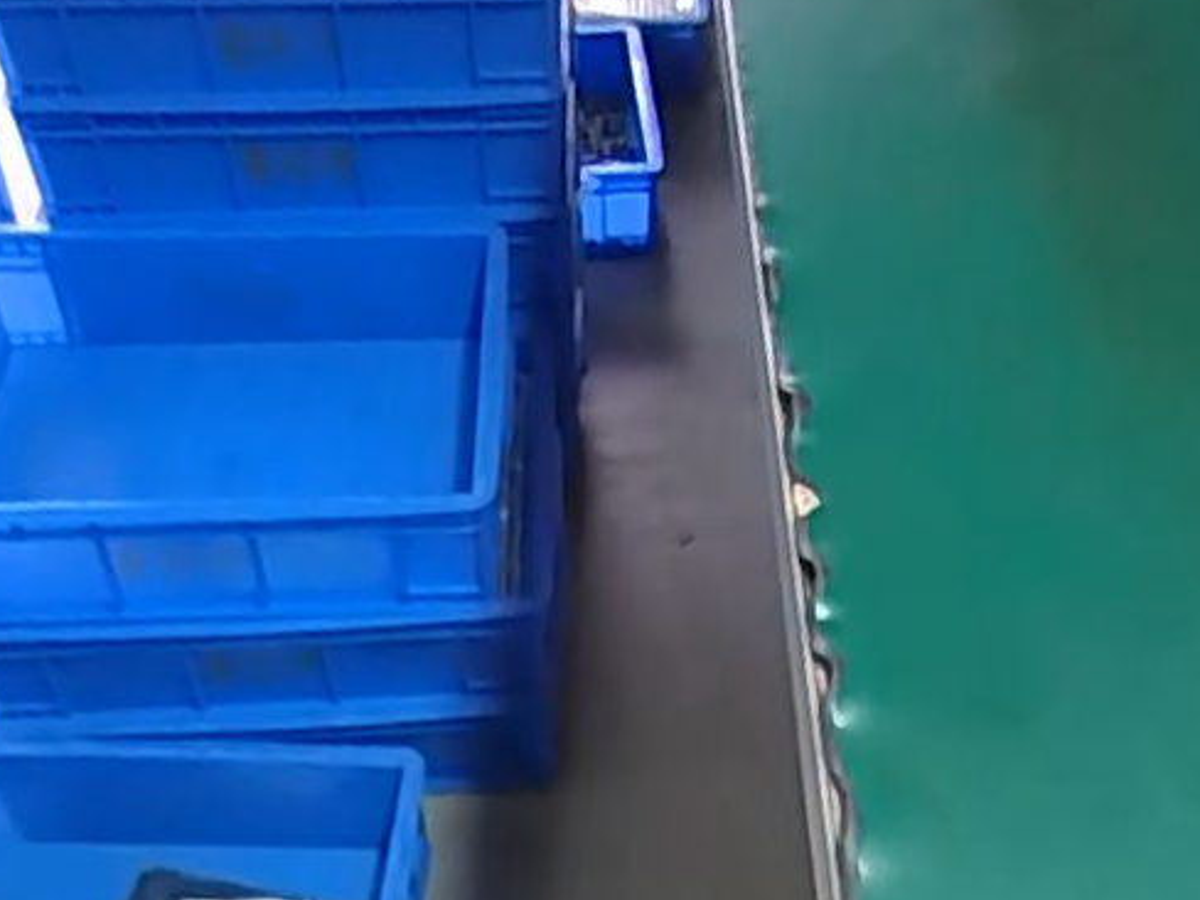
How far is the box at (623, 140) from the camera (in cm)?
177.1
